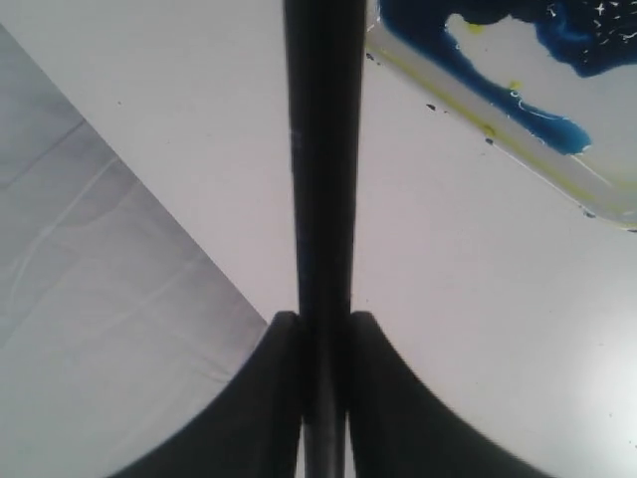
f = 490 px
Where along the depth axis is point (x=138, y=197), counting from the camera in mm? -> Estimated at 563 millimeters.
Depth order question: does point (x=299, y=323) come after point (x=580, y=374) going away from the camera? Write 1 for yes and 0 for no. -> 0
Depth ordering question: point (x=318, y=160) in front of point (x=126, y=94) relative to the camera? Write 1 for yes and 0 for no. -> 1
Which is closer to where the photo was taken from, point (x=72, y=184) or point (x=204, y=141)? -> Should be point (x=204, y=141).
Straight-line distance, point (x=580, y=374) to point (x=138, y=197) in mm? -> 471 millimeters
